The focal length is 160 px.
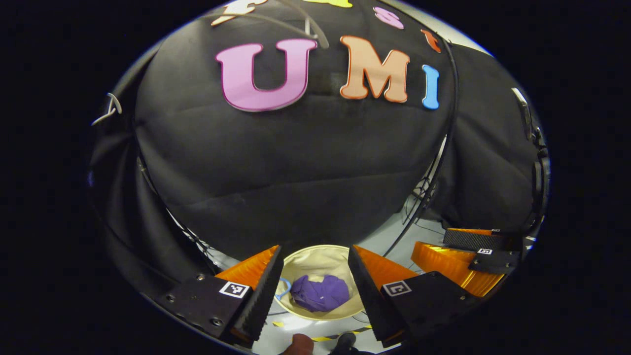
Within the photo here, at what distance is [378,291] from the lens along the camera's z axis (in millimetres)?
64

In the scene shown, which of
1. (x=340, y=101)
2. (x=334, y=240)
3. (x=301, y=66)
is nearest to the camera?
(x=301, y=66)

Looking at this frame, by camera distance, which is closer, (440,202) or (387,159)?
(387,159)

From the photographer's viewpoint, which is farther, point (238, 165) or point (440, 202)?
point (440, 202)

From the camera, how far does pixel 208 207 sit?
47.4cm

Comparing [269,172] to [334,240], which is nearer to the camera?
[269,172]

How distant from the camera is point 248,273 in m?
0.085

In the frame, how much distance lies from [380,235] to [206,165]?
113.2 cm

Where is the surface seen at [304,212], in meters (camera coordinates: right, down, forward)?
(-0.042, 0.151, 0.630)

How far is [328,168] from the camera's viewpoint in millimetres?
556

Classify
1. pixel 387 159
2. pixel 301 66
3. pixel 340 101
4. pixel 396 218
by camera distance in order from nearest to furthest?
1. pixel 301 66
2. pixel 340 101
3. pixel 387 159
4. pixel 396 218

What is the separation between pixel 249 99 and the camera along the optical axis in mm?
369

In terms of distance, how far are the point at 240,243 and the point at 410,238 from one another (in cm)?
114.1

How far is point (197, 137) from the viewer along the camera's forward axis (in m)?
0.366

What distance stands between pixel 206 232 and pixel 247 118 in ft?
1.720

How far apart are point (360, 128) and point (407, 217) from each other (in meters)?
1.027

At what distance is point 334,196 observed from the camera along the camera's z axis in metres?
0.635

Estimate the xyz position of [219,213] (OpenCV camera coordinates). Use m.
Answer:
(-0.356, 0.142, 0.500)

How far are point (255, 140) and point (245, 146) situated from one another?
3.7 centimetres

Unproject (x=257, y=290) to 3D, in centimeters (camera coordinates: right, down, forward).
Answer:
(-3.4, 7.4, 6.7)

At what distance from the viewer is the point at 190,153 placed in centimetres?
37.7

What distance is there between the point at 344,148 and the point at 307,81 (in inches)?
11.18

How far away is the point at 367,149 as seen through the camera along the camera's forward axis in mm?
554
